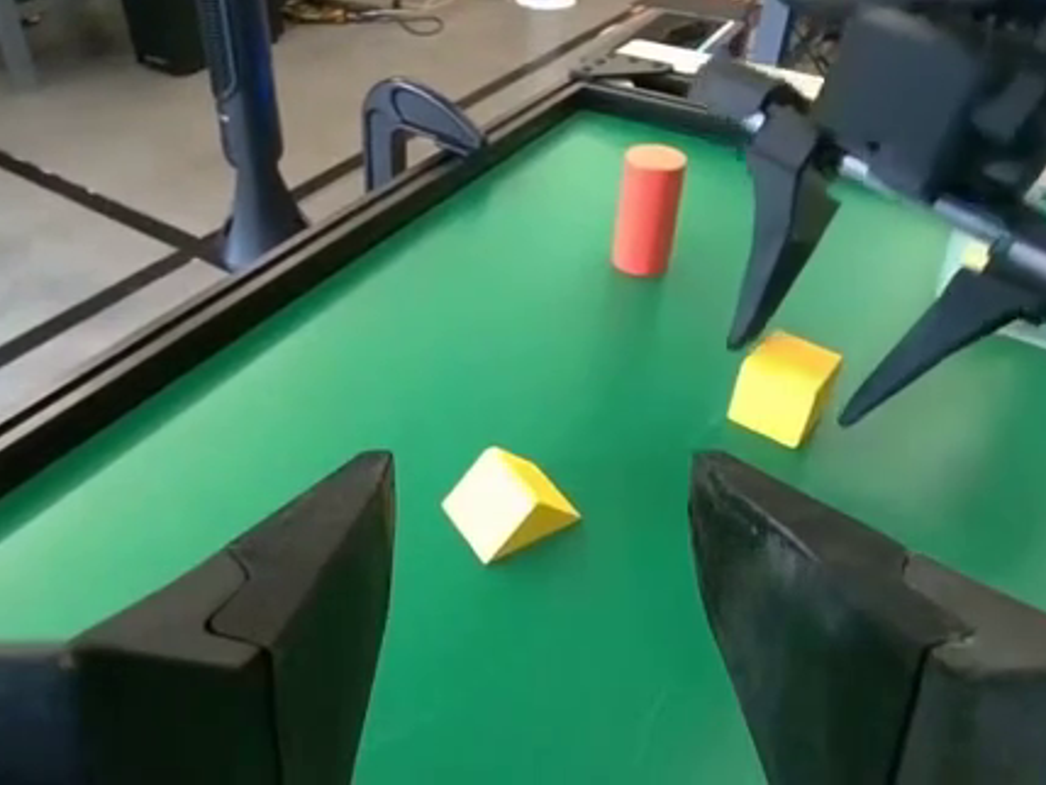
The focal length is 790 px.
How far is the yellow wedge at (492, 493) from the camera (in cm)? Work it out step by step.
Actual size ≈ 3.5 cm
Endpoints: (469, 468), (535, 542)
Size in the image = √((535 - 469)² + (542 - 468)²) = 99 px
Distance from the camera = focal length · actual size / size in the image = 790 · 3.5 / 99 = 27.9 cm
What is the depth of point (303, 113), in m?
2.739
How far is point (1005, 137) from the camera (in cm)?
20.7
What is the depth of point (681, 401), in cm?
33.4
